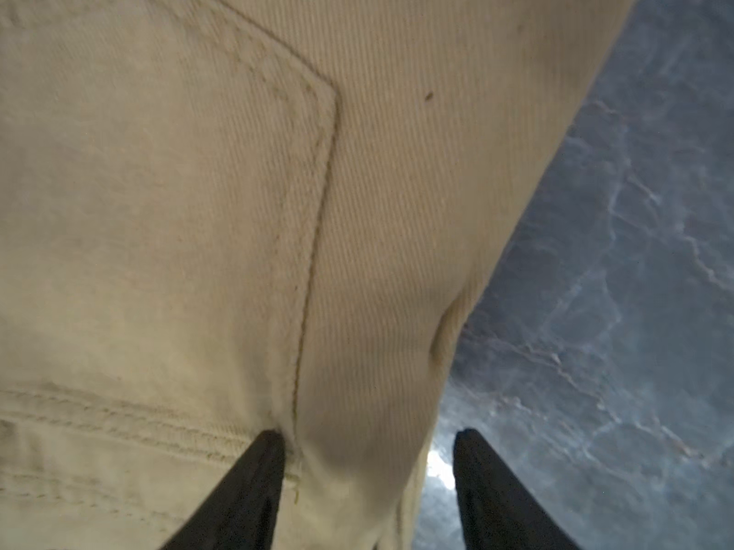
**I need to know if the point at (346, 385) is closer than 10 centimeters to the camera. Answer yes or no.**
Yes.

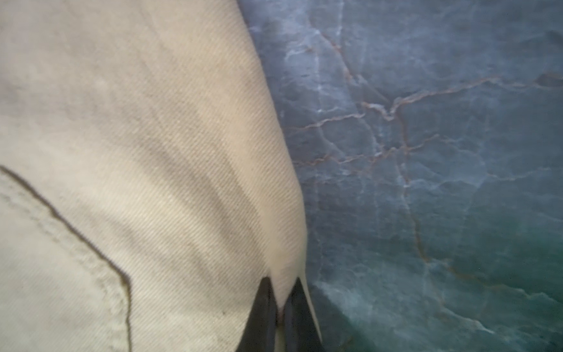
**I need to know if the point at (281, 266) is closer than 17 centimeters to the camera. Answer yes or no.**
Yes.

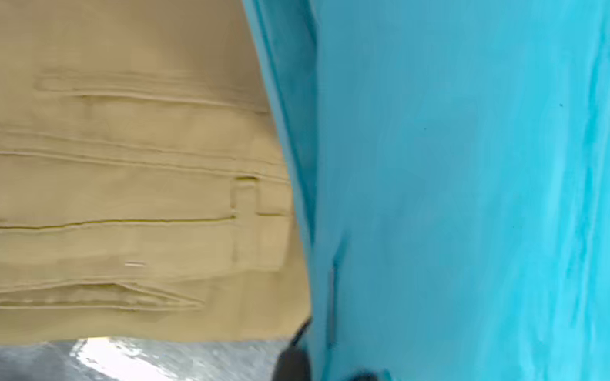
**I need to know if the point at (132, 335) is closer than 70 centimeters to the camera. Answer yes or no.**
Yes.

